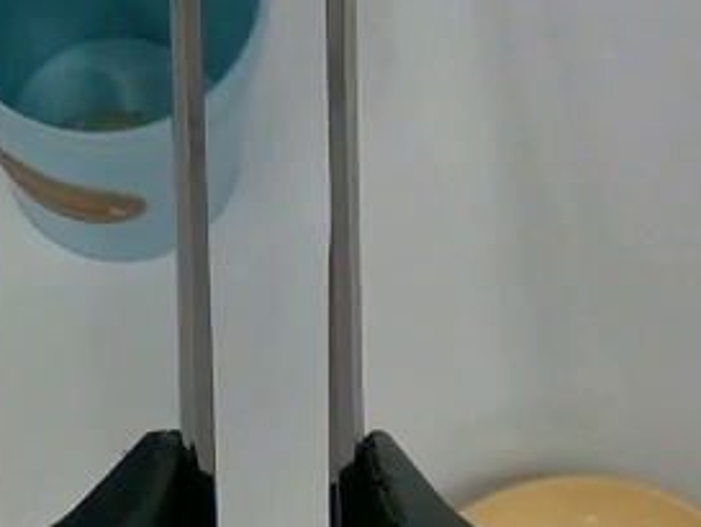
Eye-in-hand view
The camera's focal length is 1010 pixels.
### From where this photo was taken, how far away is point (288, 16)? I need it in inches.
approximately 19.0 inches

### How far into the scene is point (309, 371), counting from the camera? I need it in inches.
approximately 17.5 inches

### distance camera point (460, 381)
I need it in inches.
approximately 17.9 inches

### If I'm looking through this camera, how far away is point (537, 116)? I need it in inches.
approximately 19.4 inches

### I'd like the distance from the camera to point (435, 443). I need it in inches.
approximately 17.6 inches

